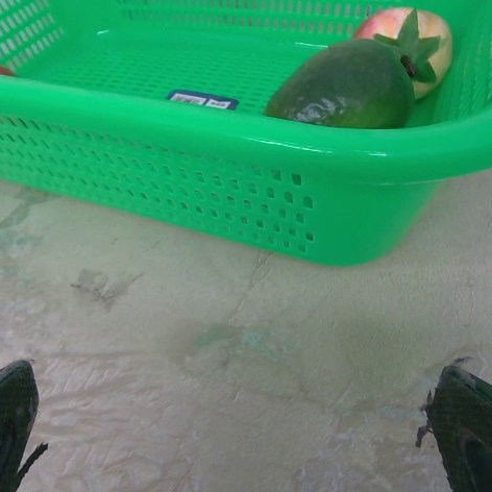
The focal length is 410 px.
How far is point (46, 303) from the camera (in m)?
0.20
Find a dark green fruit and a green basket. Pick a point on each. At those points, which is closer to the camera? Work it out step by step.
Dark green fruit: at (353, 85), depth ≈ 19.1 cm
Green basket: at (87, 127), depth ≈ 13.8 cm
Compare the depths: 13.8 < 19.1
Closer: green basket
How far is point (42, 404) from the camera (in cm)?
16.7
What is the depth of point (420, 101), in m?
0.25
